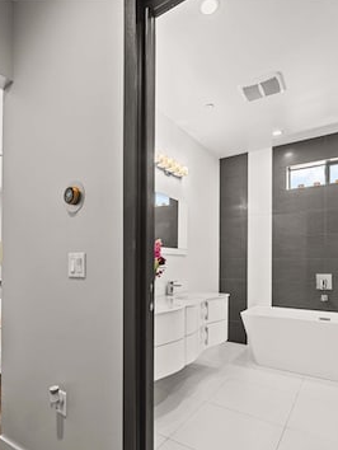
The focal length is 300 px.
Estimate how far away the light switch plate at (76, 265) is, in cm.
137.8
